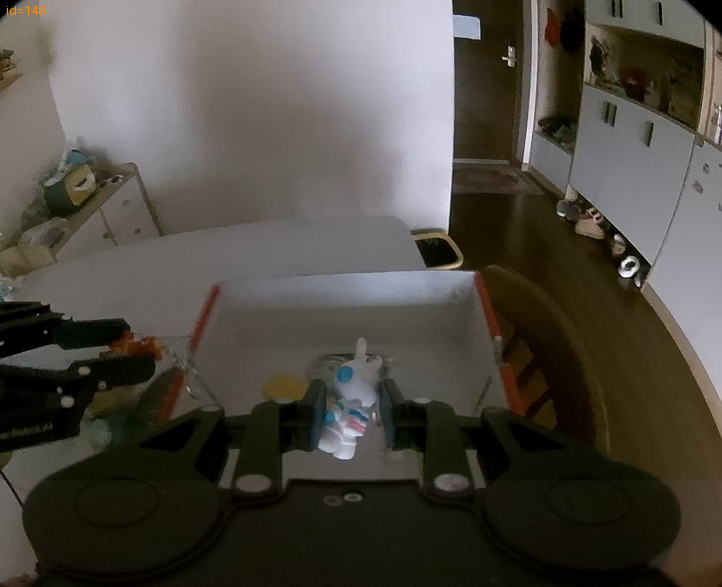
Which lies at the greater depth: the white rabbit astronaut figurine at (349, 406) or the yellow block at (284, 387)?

The yellow block

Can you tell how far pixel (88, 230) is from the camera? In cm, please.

83.8cm

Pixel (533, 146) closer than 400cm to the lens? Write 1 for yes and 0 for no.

1

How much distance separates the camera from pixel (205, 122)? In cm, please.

102.2cm

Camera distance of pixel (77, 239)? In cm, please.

78.1cm

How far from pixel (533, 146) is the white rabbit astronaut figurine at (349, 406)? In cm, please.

305.6cm

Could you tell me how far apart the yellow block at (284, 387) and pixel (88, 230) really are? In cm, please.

102.2cm

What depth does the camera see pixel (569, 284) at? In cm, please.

153.6cm

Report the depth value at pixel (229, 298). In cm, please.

35.5cm

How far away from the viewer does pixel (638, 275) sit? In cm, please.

141.6cm

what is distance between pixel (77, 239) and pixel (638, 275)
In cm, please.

260.6cm

